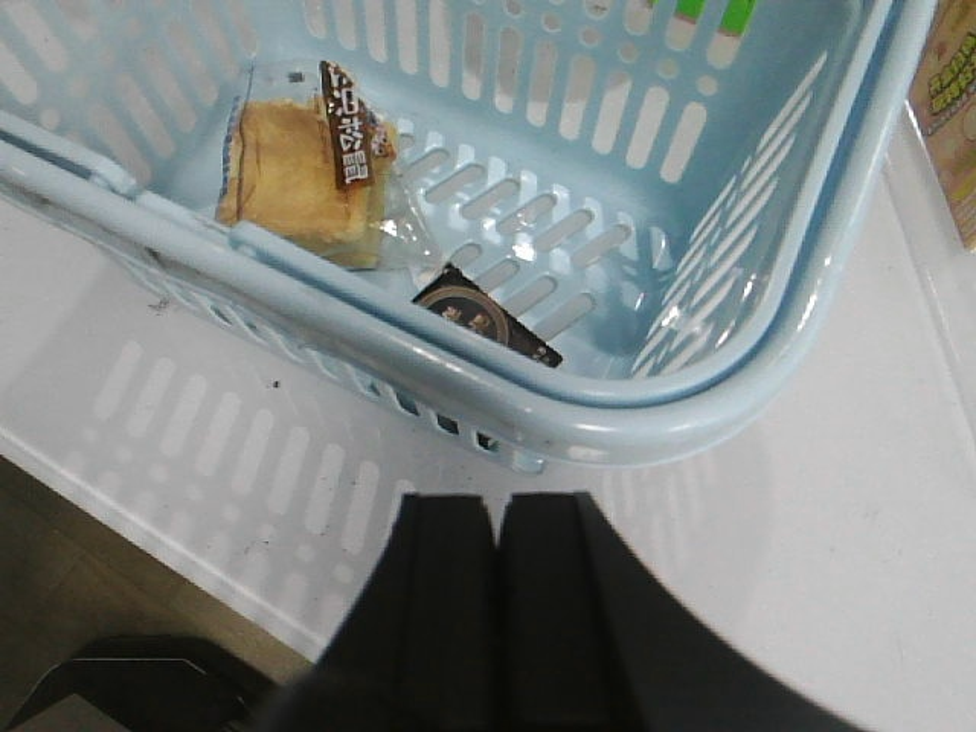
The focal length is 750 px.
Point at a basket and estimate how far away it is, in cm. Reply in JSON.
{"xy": [645, 171], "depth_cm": 39.0}
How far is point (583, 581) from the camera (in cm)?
9.1
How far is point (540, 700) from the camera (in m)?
0.074
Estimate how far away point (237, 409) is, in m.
0.364
